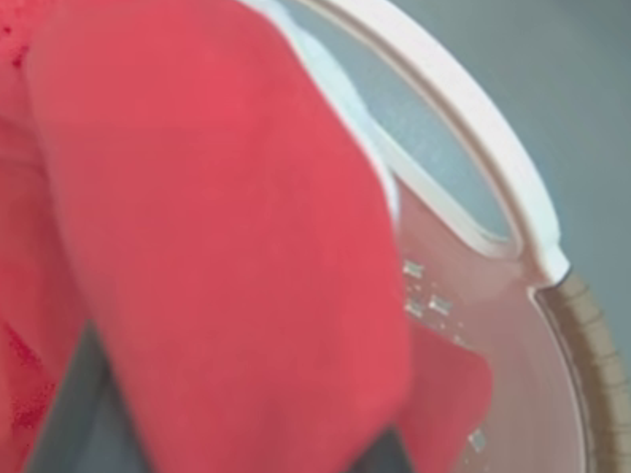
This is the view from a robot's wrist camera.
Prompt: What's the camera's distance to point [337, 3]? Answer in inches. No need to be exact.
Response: 7

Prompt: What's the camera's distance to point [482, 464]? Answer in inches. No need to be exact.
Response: 9

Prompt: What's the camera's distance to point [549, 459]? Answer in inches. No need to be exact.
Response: 8

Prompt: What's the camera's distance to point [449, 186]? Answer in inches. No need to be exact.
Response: 8

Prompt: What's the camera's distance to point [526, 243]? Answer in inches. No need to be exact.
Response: 7

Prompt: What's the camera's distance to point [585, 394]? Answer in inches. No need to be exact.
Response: 8

